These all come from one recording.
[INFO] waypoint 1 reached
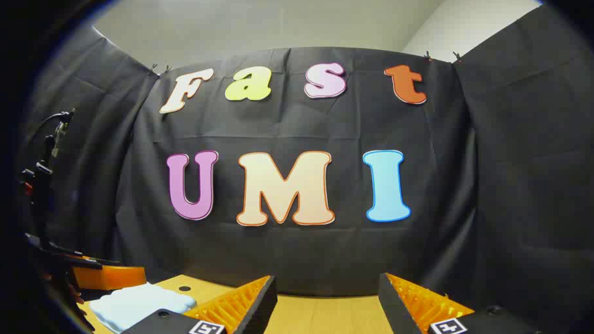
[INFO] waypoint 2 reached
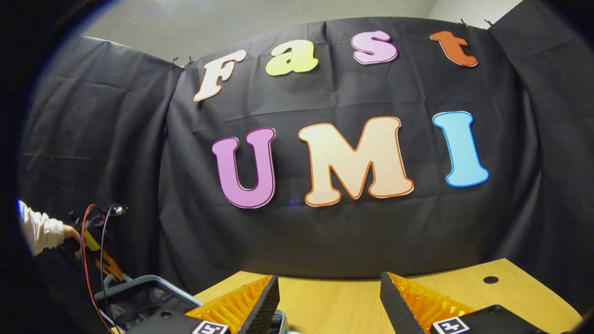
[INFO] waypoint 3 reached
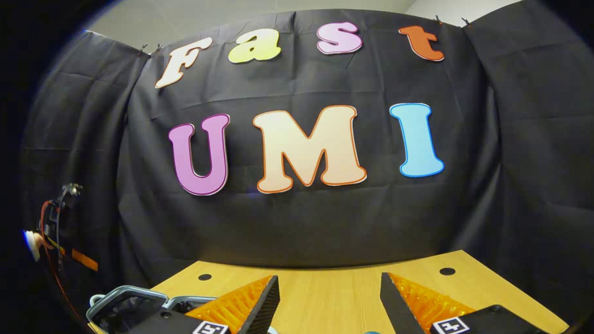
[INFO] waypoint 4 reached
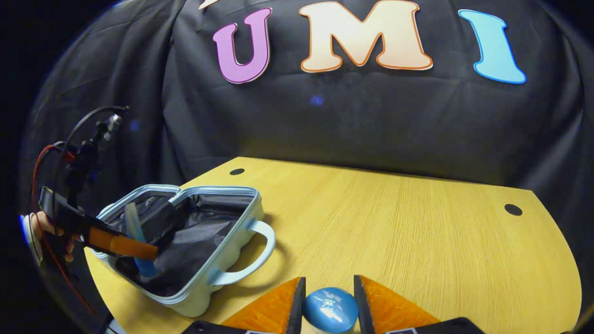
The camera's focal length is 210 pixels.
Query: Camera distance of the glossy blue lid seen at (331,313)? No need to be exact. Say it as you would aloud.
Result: Nine centimetres.
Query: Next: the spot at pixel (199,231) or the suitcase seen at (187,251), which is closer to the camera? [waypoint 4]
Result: The suitcase seen at (187,251).
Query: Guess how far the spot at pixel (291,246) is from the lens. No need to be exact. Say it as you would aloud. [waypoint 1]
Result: Seventy-four centimetres.
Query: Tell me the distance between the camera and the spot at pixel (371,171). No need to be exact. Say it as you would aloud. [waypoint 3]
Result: Sixty-eight centimetres.
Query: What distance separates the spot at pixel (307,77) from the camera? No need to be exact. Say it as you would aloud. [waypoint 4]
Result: Sixty centimetres.
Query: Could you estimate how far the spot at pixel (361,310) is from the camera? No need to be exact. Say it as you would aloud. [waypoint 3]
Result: Forty-one centimetres.
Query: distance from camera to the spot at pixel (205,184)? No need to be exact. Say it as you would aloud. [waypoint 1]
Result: Eighty-two centimetres.
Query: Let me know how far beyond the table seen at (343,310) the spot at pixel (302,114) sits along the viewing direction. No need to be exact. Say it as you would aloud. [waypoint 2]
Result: Thirty-three centimetres.
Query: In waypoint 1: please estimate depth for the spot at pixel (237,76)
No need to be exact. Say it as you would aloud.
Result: One hundred seven centimetres.
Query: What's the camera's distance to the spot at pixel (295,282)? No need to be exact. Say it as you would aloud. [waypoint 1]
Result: Seventy-one centimetres.
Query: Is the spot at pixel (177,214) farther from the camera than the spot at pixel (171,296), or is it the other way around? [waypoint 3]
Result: The spot at pixel (177,214).
